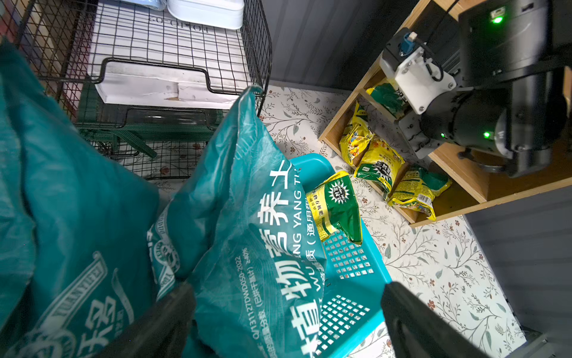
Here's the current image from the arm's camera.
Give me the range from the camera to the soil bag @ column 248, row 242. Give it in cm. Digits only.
16.7

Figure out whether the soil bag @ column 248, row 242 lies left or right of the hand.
left

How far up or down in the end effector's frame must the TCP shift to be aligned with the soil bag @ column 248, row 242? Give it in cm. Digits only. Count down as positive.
3.1

